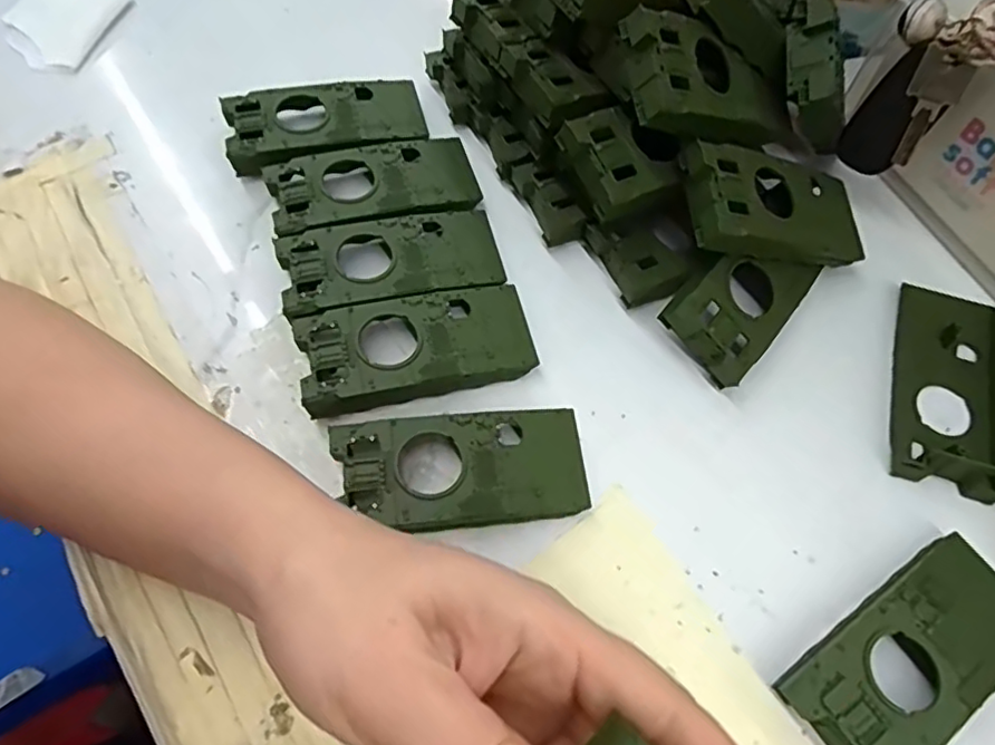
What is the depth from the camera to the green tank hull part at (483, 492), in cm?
27.1
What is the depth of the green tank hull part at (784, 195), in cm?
30.1
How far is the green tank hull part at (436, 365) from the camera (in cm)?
29.5
